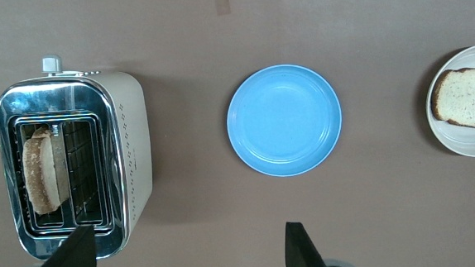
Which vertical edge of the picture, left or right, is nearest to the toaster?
left
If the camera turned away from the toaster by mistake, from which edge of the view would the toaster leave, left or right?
left
